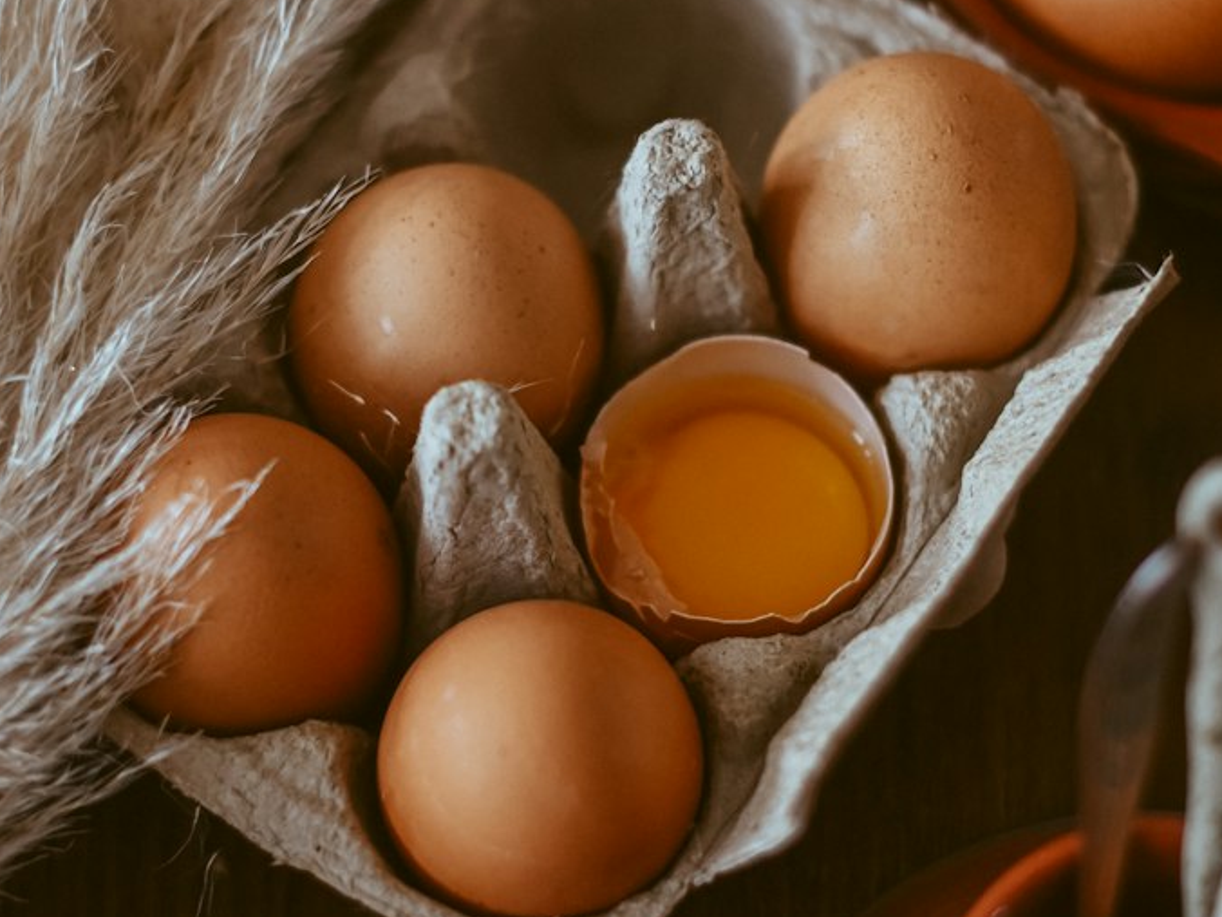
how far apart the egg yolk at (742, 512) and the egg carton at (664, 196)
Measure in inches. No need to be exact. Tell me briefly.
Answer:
Somewhere around 2 inches.
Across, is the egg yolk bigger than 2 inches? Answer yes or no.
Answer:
No.
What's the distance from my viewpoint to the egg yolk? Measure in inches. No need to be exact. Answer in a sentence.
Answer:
Its depth is about 20 inches.
